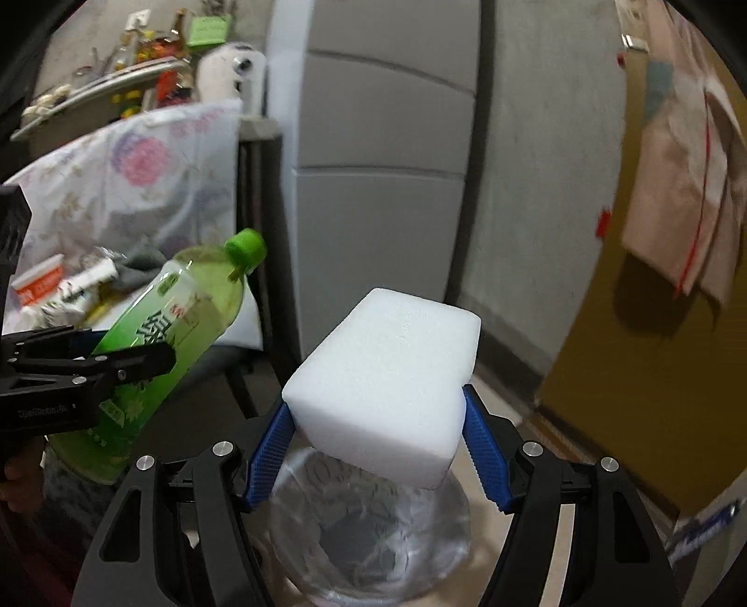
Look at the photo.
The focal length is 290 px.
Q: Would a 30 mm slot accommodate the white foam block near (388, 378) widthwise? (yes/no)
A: No
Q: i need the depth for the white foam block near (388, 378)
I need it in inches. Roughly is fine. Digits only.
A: 4
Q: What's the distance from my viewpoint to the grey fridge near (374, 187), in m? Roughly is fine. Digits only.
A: 0.62
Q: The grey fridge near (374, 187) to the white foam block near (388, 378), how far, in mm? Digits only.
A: 604
